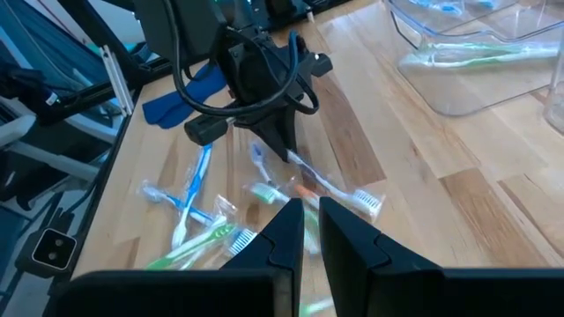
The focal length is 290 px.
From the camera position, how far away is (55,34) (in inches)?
101.50

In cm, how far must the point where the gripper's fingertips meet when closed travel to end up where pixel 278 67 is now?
18.8

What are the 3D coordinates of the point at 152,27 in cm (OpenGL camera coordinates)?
(-10.2, 9.9, -21.5)

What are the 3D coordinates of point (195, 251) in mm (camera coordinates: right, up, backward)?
(-98, -99, -301)

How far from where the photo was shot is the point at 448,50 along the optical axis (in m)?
0.398

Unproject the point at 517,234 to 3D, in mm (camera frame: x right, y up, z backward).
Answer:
(186, -62, -229)

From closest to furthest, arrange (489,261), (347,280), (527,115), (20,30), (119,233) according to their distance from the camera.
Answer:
(347,280) < (489,261) < (527,115) < (119,233) < (20,30)

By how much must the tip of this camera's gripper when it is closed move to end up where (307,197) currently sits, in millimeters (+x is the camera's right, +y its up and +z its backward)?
(12, -25, -207)

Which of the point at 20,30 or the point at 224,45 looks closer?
the point at 224,45

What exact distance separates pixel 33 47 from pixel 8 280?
1401 millimetres

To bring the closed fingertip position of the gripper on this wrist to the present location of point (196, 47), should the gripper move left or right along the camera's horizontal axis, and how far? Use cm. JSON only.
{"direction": "left", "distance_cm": 8.1}

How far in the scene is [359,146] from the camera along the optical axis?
13.39 inches

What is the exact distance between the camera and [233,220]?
329 millimetres

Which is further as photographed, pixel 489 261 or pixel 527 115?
pixel 527 115

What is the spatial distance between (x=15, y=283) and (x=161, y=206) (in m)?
1.909

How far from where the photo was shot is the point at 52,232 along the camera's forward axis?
357mm

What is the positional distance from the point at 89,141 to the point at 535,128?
1382mm

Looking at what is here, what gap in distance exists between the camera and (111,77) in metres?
0.603

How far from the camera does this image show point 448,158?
293 mm

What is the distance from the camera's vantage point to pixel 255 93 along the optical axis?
0.293m

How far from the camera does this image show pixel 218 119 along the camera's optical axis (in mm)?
286

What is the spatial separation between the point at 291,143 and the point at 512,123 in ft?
0.771

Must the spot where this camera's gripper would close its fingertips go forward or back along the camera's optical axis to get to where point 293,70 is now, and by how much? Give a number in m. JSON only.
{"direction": "forward", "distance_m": 0.145}

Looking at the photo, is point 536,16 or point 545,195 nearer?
point 545,195

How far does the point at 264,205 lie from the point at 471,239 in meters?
0.203

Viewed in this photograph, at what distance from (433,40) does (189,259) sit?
0.448 meters

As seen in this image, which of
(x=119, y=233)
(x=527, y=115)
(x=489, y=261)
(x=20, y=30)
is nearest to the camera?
(x=489, y=261)
